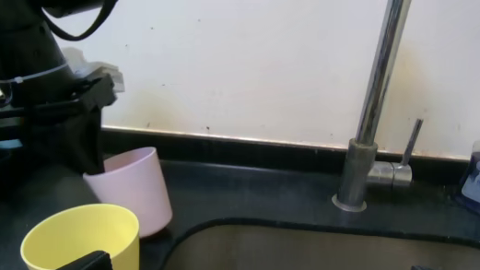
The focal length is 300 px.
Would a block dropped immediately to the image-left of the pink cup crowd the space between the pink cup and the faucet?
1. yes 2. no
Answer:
2
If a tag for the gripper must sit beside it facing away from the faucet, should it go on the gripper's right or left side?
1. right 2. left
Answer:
2
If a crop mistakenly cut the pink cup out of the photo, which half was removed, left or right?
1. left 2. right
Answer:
1
